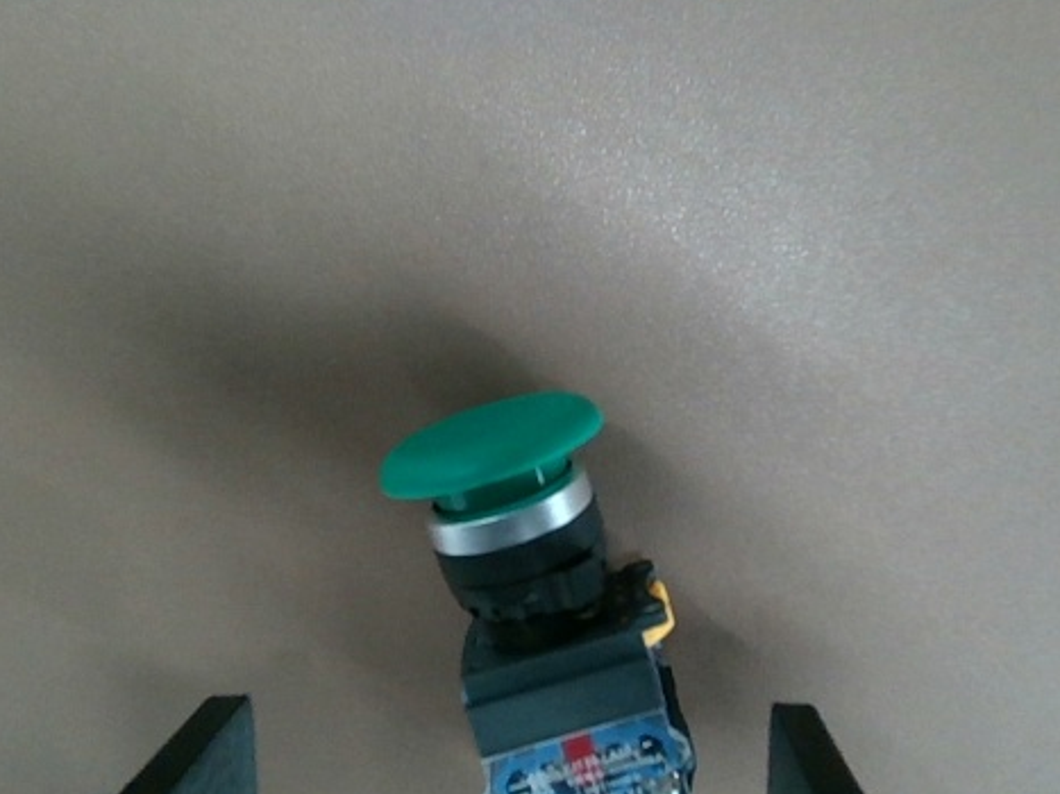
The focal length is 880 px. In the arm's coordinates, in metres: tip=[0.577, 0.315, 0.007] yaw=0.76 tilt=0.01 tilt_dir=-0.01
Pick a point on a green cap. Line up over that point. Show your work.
Green cap: pixel (498, 457)
Where the gripper would land: (519, 724)
Error right in the picture ≈ -0.001 m
Error up in the picture ≈ 0.055 m
Picture right, in the arm's axes = (cos(yaw), sin(yaw)) = (cos(0.76), sin(0.76)) = (0.725, 0.689)
Picture up, in the arm's axes = (-sin(yaw), cos(yaw)) = (-0.689, 0.725)
Move = error right × picture right + error up × picture up = -0.001 × (0.725, 0.689) + 0.055 × (-0.689, 0.725) = (-0.039, 0.039) m
Goal = tip + move = (0.577, 0.315) + (-0.039, 0.039) = (0.538, 0.354) m
Distance to move = √((-0.039)² + 0.039²) = 0.055 m
Lined up to begin with (within 0.02 m)? 0.055 ≥ 0.02, so no
